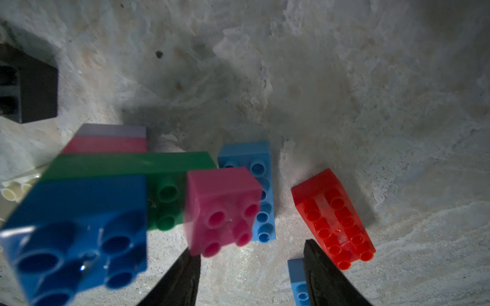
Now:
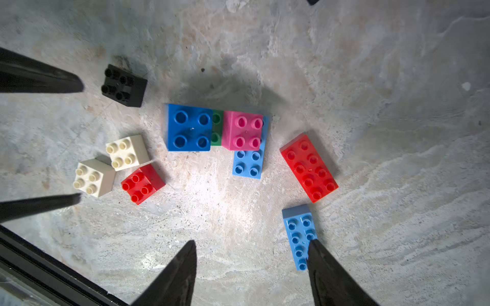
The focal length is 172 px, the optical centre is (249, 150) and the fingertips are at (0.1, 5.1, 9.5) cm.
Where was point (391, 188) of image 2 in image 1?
[440, 241]
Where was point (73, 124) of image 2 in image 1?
out of view
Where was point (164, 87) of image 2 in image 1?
[91, 84]
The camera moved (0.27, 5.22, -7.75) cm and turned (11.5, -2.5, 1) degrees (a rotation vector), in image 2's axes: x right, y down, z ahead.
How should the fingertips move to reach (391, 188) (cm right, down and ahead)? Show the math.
In image 1: (440, 241)
Lens distortion: small
Without the rotation = (440, 241) rotated by (-11.5, 2.5, -1) degrees = (490, 294)
Disparity in y = 294 - 188 = 106 px
Pixels from centre = 294 - 150 = 144 px
Depth = (focal length · move down - pixels from centre · move ahead) / disparity = (172 · 5.22 - 144 · (-7.75)) / 106 = (897.84 - (-1116)) / 106 = 2013.84 / 106 = 19.0 cm
Right of the camera ≈ 15.6 cm
Down from the camera ≈ 3.9 cm
Offset = (right, down, depth) - fingertips = (15.6, 3.9, 19.0) - (0.1, 5.1, 9.5) = (15.5, -1.2, 9.5) cm
Between the fingers? no
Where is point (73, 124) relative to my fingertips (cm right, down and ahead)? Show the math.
In image 1: out of view, so can't triangulate
Depth ≈ 20.9 cm
Right of the camera ≈ -21.5 cm
Down from the camera ≈ -3.0 cm
Offset = (right, down, depth) - fingertips = (-21.5, -3.0, 20.9) - (0.1, 5.1, 9.5) = (-21.6, -8.1, 11.4) cm
Between the fingers? no
